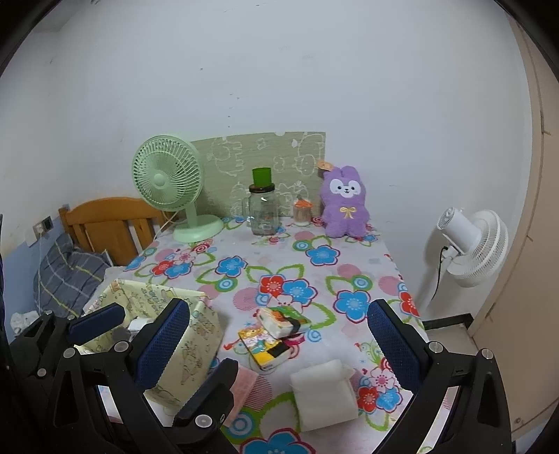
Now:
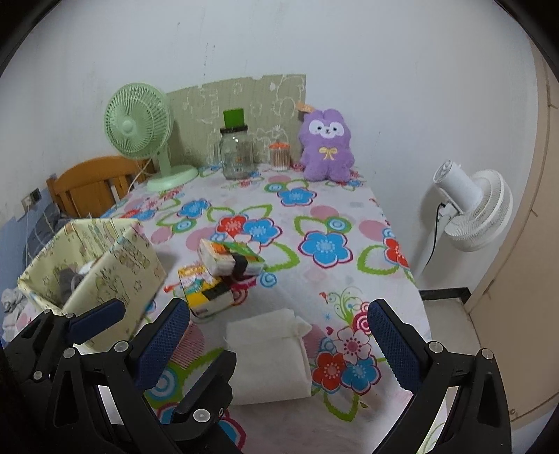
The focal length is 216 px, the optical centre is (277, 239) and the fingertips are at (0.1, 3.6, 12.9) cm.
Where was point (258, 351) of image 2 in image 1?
[318, 391]
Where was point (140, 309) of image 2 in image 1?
[208, 366]
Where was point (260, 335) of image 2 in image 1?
[318, 380]
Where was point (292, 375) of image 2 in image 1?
[345, 405]
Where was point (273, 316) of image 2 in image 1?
[327, 366]
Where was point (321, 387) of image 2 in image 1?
[363, 410]
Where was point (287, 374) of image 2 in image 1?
[341, 405]
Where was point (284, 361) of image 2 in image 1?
[338, 396]
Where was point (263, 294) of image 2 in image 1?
[312, 348]
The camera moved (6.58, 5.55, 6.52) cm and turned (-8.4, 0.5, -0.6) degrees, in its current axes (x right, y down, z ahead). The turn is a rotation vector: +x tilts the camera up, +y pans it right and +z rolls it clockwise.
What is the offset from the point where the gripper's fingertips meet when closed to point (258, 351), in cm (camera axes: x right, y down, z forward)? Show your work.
Match in image 1: (318, 391)
Lens distortion: too large to triangulate
Depth ≈ 17.3 cm
Right of the camera ≈ -1.7 cm
Down from the camera ≈ 9.9 cm
Offset = (right, down, depth) − fingertips = (-1.7, 9.9, 17.3) − (0.1, 3.6, 12.9) = (-1.8, 6.3, 4.4) cm
Between the fingers? no
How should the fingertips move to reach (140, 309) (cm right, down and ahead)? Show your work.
Match in image 1: (208, 366)
Lens distortion: too large to triangulate
Depth ≈ 21.6 cm
Right of the camera ≈ -17.0 cm
Down from the camera ≈ 8.7 cm
Offset = (right, down, depth) − fingertips = (-17.0, 8.7, 21.6) − (0.1, 3.6, 12.9) = (-17.1, 5.1, 8.7) cm
Between the fingers? no
